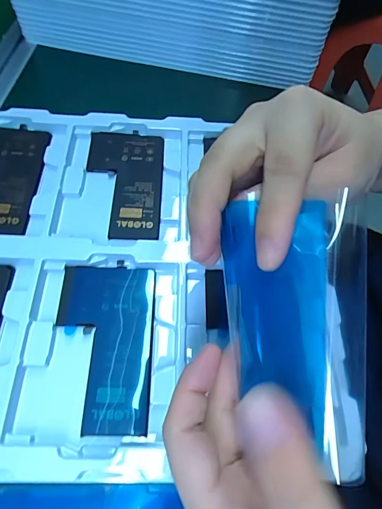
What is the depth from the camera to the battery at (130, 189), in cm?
28.5
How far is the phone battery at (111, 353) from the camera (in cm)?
22.3
